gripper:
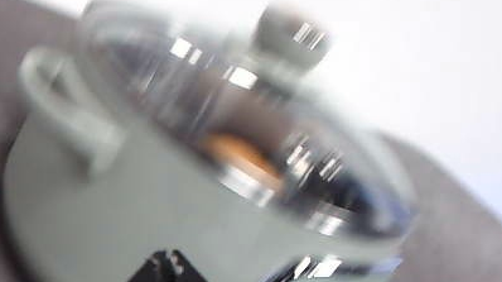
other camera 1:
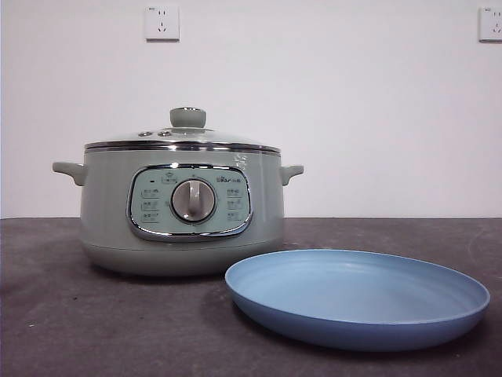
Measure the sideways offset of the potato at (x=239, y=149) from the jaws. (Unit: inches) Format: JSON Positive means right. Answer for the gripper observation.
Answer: {"right_in": 2.0}
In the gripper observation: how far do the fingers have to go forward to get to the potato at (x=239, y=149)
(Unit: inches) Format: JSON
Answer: {"answer_in": 10.1}
